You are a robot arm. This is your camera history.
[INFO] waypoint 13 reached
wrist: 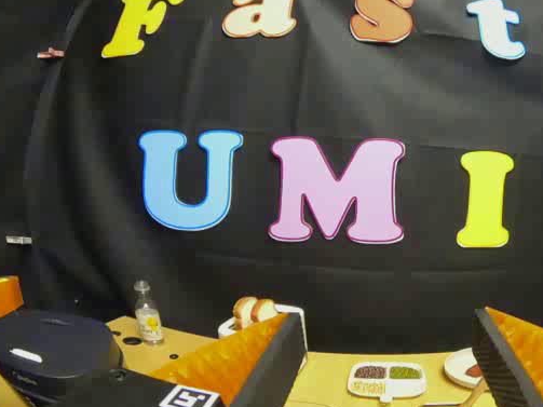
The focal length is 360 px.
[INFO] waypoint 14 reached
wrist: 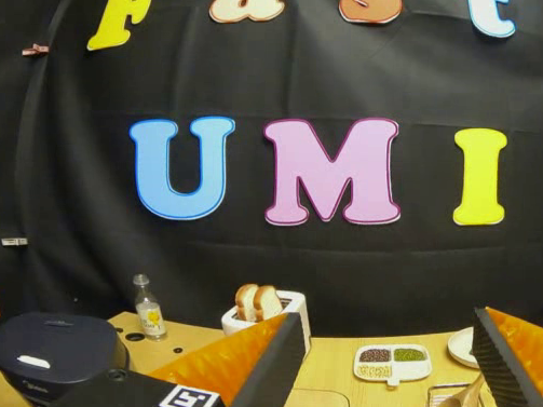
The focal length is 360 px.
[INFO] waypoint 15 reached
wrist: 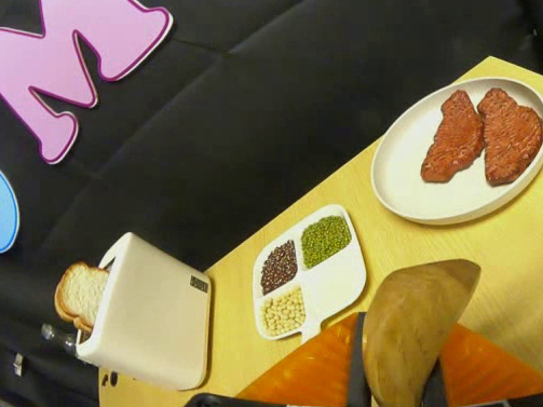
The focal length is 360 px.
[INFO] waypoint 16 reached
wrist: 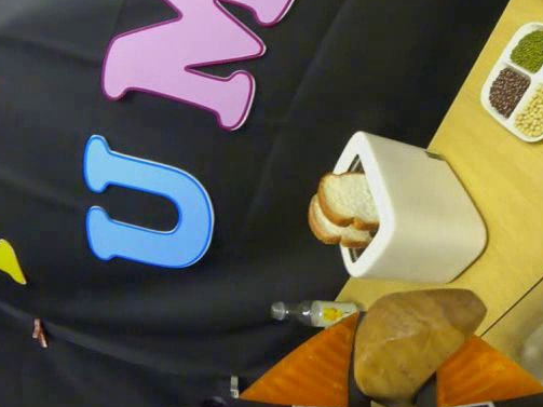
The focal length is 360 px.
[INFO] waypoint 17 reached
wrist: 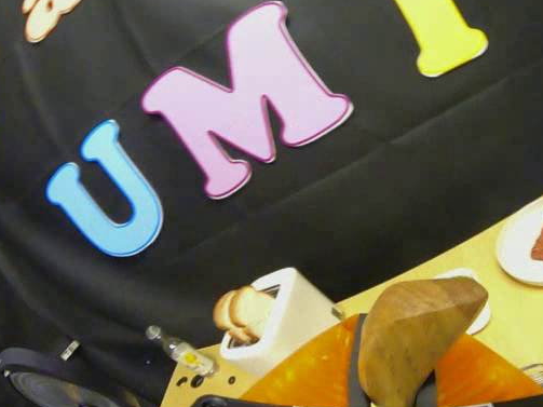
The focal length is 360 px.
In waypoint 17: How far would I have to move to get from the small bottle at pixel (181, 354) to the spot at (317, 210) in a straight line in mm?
503 millimetres
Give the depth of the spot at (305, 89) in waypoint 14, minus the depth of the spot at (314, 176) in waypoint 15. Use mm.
257 millimetres
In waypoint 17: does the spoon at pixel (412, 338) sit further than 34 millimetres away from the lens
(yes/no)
Yes
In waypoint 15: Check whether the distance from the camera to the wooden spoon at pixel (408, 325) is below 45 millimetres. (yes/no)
No
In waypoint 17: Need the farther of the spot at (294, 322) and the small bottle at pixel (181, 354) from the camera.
The small bottle at pixel (181, 354)
